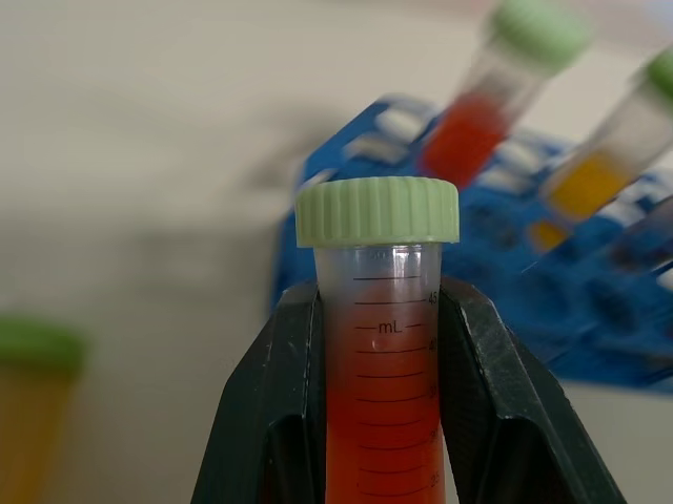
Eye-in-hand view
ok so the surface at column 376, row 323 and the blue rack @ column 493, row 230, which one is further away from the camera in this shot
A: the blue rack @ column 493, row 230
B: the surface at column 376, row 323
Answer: A
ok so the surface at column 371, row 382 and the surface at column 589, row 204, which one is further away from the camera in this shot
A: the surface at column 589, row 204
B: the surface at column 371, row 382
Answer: A
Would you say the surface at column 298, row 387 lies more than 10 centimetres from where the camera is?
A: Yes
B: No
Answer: B
